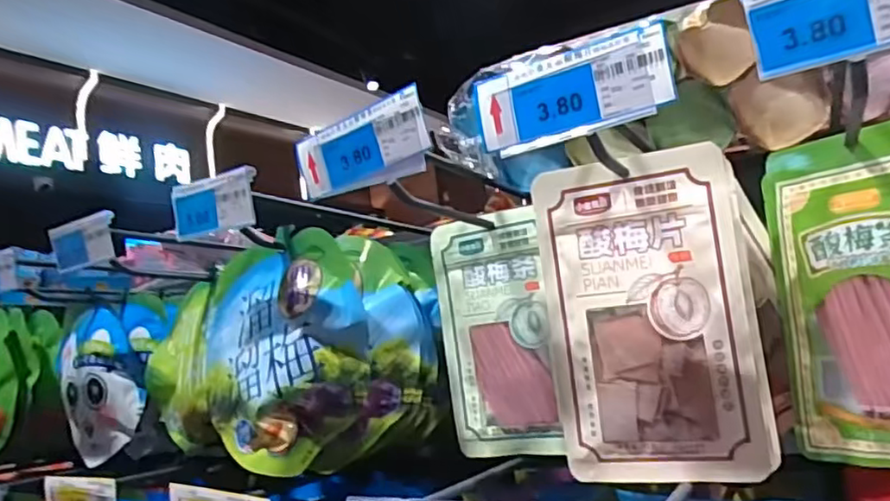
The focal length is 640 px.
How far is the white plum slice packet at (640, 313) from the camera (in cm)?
38.0
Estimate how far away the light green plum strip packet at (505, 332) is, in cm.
51.8
